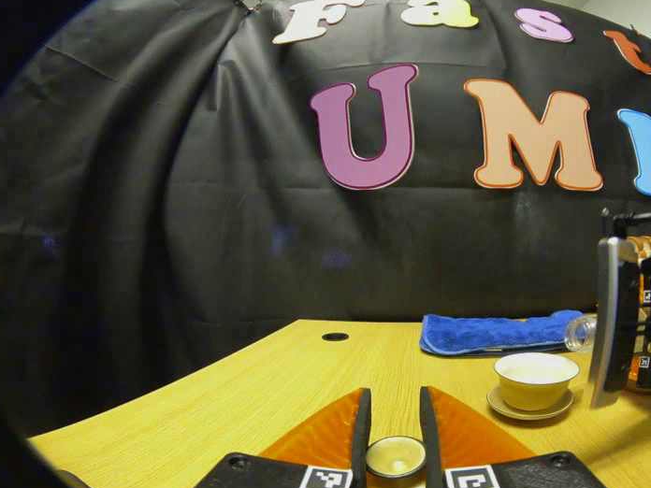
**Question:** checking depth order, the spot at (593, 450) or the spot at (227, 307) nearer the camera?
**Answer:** the spot at (593, 450)

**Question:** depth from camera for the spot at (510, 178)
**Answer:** ~52.3cm

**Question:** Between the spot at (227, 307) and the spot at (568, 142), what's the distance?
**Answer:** ~90.2cm

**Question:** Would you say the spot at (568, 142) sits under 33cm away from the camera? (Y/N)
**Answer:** N

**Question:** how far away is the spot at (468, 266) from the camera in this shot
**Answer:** ~58.3cm

